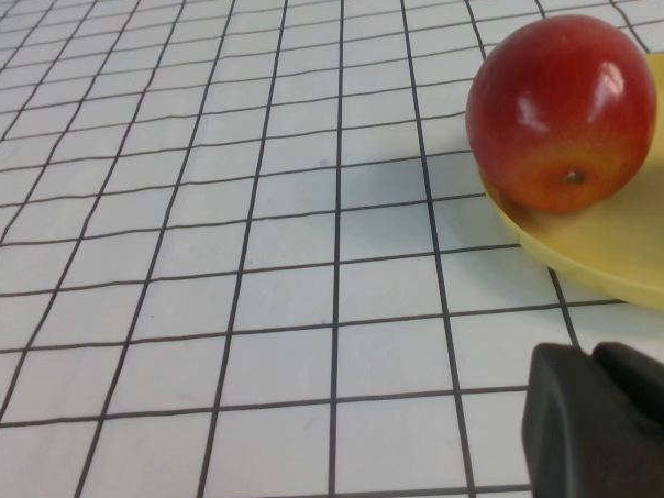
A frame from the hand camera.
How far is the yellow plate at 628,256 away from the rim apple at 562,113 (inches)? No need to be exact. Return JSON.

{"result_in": 3}

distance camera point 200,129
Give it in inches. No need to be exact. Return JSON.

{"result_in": 17}

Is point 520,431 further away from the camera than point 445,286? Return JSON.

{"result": false}

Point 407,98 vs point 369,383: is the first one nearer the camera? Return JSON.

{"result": false}

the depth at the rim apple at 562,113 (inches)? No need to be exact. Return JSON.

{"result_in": 11}

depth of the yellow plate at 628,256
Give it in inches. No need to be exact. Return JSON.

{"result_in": 12}

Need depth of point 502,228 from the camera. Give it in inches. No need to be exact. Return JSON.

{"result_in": 13}

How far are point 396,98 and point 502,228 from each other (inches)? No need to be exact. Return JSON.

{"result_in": 6}

